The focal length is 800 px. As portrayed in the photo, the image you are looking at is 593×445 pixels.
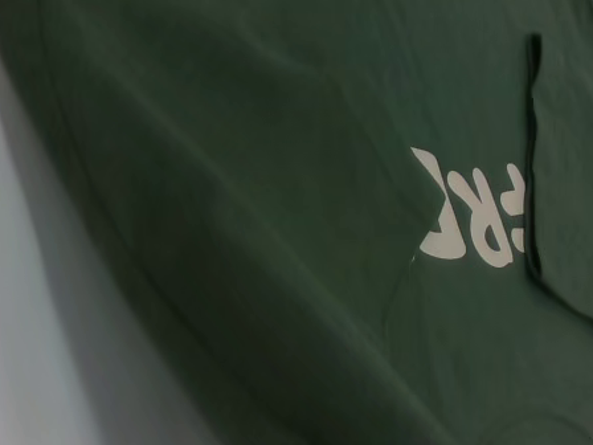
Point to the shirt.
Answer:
(274, 261)

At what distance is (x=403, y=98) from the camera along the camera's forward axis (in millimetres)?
376

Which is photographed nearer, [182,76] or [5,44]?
[5,44]

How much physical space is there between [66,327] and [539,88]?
0.35m

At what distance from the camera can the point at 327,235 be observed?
303mm

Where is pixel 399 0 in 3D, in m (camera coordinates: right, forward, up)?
(0.050, 0.405, 0.109)

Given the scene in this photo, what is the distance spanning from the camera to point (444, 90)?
406mm

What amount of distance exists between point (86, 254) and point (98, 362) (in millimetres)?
31

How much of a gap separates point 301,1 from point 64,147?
0.15m

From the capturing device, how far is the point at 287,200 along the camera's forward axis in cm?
29.4

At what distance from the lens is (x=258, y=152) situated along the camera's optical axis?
293 millimetres

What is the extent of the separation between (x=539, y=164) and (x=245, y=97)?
21.0 centimetres

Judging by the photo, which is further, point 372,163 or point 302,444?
point 372,163

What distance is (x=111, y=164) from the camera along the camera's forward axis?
0.763 ft

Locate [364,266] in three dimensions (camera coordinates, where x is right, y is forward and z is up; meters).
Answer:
(0.026, 0.311, -0.017)

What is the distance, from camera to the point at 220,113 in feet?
0.94

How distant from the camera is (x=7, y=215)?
0.710ft

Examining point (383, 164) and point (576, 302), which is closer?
point (383, 164)
